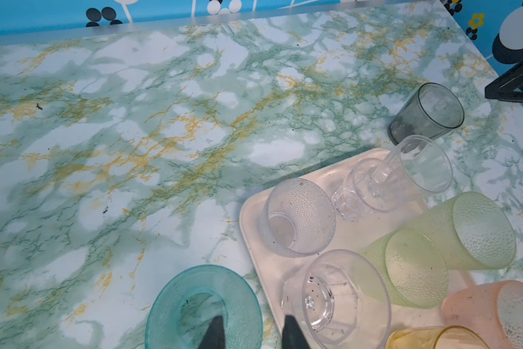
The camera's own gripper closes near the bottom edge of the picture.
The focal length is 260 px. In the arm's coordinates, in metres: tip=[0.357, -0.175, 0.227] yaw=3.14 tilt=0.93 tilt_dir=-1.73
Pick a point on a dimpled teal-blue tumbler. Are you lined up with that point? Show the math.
Dimpled teal-blue tumbler: at (184, 323)
Going straight down, the gripper lands at: (208, 319)
Error right in the image ≈ -0.025 m
Error up in the image ≈ -0.003 m
Image right, in the arm's axes = (cos(yaw), sin(yaw)) = (cos(3.14), sin(3.14)) = (-1.000, 0.002)
Image up, in the arm's axes = (-sin(yaw), cos(yaw)) = (-0.002, -1.000)
Move = error right × image right + error up × image up = -0.025 × (-1.000, 0.002) + (-0.003) × (-0.002, -1.000) = (0.025, 0.003) m
Target = tip + move = (0.357, -0.175) + (0.025, 0.003) = (0.382, -0.172) m
Length of the move = √(0.025² + 0.003²) = 0.025 m
Lined up (within 0.02 m)? 0.025 ≥ 0.02, so no
